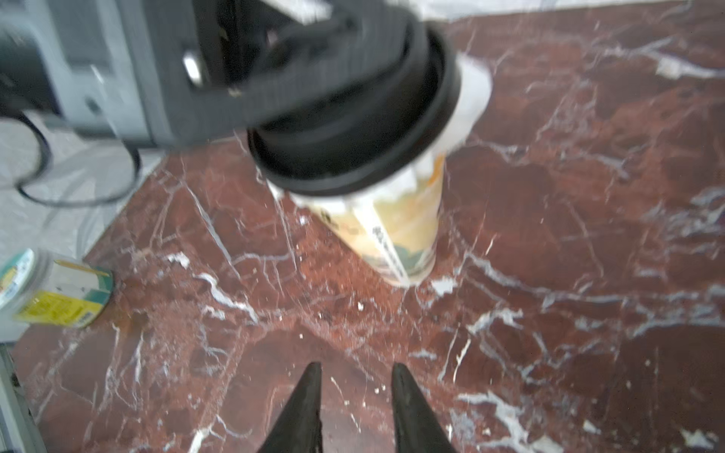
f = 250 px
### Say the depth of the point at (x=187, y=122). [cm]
I'd say 7.1 cm.

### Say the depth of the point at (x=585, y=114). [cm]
I'd say 25.2 cm.

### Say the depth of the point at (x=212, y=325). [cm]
I'd say 29.0 cm.

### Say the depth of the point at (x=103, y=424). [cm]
I'd say 28.2 cm.

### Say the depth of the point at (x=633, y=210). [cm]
I'd say 20.5 cm.

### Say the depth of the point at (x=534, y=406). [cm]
I'd say 17.6 cm.

